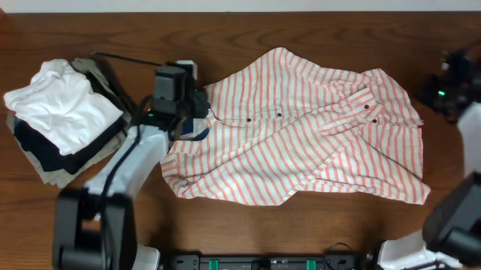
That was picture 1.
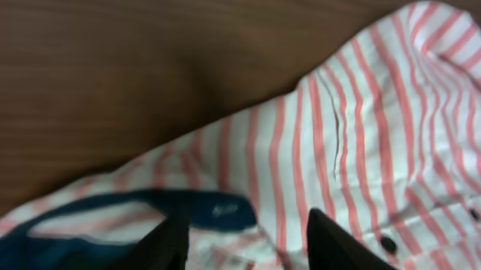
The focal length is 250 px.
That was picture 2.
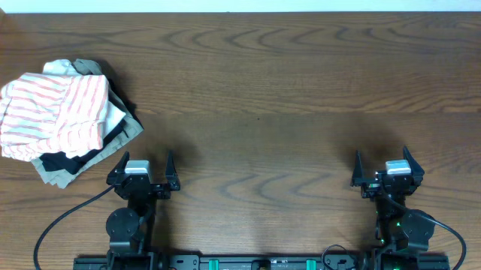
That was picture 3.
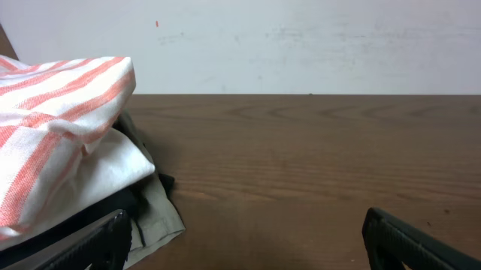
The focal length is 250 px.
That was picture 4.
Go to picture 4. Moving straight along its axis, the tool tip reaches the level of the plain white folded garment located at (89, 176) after 0.09 metres.
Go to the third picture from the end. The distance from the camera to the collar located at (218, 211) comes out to 0.17 metres.
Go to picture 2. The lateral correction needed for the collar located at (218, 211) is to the left.
